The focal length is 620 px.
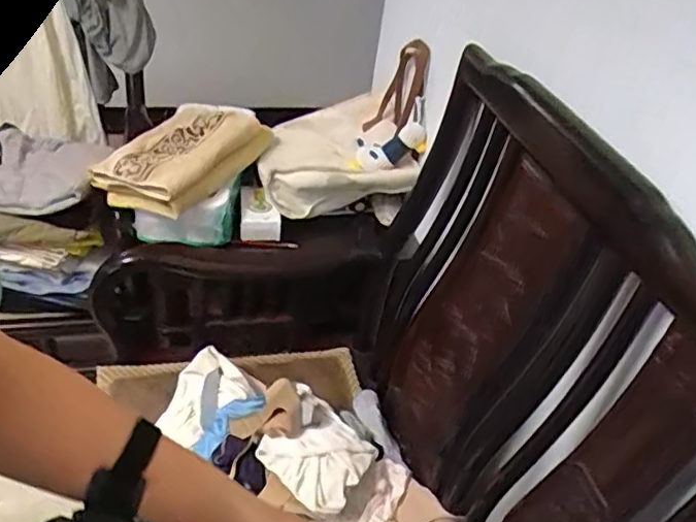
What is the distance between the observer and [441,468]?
1027 millimetres

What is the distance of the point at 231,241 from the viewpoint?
4.121 feet

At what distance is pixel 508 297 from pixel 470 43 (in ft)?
1.391

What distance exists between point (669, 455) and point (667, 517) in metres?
0.062

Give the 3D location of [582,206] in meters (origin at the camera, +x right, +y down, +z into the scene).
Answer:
(0.274, -0.064, 0.729)

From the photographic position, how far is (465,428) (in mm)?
963

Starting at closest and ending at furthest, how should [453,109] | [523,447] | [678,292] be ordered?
1. [678,292]
2. [523,447]
3. [453,109]

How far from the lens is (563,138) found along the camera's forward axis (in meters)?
0.748

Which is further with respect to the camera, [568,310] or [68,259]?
[68,259]

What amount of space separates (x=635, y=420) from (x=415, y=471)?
52.0 cm

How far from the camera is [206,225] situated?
1.186 meters

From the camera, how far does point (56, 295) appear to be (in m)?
1.287

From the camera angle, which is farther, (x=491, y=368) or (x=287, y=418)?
(x=287, y=418)

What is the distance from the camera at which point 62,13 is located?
5.091 ft

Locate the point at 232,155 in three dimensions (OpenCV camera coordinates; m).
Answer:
(-0.233, -0.213, 1.243)

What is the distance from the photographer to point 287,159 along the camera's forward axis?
1417 millimetres

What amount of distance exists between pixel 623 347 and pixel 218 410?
67.8 centimetres

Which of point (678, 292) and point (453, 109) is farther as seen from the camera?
point (453, 109)

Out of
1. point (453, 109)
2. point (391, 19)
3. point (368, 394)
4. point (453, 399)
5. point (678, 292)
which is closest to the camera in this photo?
point (678, 292)

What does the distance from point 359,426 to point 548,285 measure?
1.684 feet

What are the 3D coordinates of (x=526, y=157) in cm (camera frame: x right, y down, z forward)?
(23.8, -13.8, 82.8)

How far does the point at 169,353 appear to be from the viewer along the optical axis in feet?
4.441

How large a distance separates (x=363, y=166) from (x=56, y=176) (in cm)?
63.1
